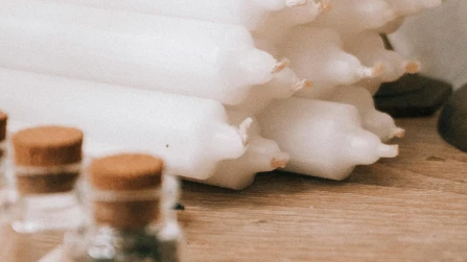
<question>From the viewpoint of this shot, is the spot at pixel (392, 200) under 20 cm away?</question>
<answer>no</answer>
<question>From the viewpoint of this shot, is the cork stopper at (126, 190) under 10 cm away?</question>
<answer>no</answer>
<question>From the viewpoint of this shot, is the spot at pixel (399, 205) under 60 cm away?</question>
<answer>yes</answer>
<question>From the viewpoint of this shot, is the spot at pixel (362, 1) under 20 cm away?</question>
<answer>no</answer>
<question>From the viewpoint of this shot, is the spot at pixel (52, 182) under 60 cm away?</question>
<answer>yes</answer>
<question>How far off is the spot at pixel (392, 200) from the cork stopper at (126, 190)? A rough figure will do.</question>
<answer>0.12 m</answer>
